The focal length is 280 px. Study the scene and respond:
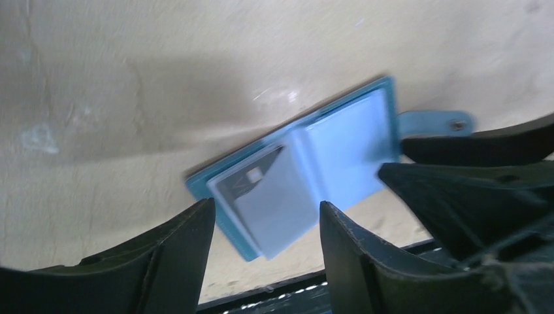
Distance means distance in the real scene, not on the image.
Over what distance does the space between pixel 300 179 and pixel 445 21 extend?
150 millimetres

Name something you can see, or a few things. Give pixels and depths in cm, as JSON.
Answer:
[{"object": "dark grey credit card", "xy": [247, 177], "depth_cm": 19.3}]

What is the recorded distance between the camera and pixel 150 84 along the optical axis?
0.150 m

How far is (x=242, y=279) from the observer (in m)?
0.261

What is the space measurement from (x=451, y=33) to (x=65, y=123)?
253 mm

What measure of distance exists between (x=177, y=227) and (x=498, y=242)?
0.170 m

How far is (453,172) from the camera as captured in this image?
0.562 feet

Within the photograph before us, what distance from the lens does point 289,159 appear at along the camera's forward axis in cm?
19.8

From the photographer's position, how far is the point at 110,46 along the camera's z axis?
0.135 metres

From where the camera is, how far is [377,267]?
0.214 feet

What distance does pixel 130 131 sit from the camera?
0.520 ft

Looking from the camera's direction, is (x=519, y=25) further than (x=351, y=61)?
Yes

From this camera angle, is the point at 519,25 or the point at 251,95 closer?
the point at 251,95

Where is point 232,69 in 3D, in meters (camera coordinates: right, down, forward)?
(-0.028, -0.052, 0.160)

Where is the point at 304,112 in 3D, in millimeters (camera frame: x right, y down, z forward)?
(16, -32, 192)

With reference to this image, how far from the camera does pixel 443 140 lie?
0.692 ft

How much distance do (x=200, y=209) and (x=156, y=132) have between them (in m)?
0.068

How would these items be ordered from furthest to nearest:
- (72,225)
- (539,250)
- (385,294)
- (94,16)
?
(72,225)
(539,250)
(94,16)
(385,294)
